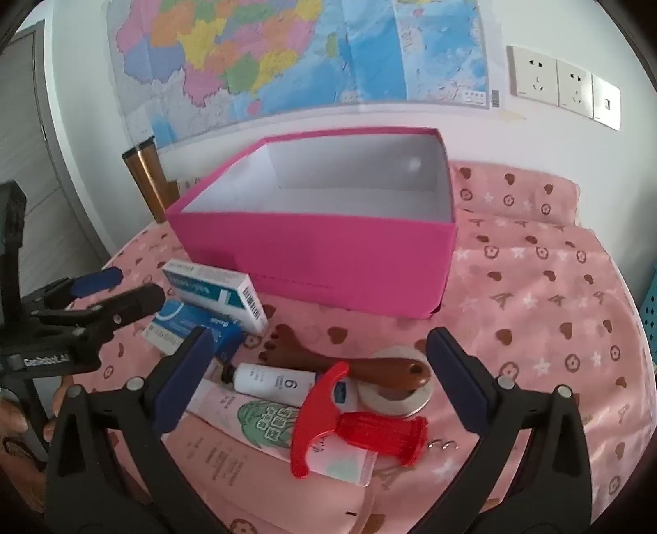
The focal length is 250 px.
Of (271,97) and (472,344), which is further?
(271,97)

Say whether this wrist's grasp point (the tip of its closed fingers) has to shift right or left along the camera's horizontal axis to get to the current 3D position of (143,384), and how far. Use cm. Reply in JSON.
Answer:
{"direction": "left", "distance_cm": 5.7}

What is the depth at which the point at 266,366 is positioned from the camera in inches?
7.19

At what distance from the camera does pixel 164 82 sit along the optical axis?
1.329 ft

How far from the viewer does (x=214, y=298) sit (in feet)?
0.71

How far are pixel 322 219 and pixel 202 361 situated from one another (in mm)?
120

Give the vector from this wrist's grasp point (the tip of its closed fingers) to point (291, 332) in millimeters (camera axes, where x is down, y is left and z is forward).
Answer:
(30, 25, 87)

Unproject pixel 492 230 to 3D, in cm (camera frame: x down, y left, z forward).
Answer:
(-3.7, -23.5, 28.3)

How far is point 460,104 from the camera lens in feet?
0.93

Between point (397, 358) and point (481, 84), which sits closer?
point (397, 358)

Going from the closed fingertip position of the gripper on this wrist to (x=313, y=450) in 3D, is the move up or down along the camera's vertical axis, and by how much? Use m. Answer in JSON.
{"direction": "down", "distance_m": 0.083}

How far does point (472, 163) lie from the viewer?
0.32 meters

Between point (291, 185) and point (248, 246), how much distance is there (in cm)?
25.7

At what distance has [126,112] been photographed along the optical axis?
1.613ft

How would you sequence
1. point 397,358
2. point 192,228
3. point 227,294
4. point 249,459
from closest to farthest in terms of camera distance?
point 249,459, point 397,358, point 227,294, point 192,228

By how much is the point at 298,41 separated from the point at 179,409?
463mm

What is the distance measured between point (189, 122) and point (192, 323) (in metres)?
0.48

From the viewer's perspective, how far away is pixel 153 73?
0.39m

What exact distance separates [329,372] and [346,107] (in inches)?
14.86

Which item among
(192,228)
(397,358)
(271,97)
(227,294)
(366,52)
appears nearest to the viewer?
(397,358)

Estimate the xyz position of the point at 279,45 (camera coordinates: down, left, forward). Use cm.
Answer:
(-35.5, 6.6, 30.7)

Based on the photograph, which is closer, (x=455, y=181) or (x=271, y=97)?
(x=455, y=181)

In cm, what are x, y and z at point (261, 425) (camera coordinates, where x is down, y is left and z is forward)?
(11.0, 3.8, 13.7)

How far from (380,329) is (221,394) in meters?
0.14

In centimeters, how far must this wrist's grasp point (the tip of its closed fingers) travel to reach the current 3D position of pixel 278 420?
7.8

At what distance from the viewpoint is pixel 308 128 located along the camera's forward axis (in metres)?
0.40

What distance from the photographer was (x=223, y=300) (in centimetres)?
21.2
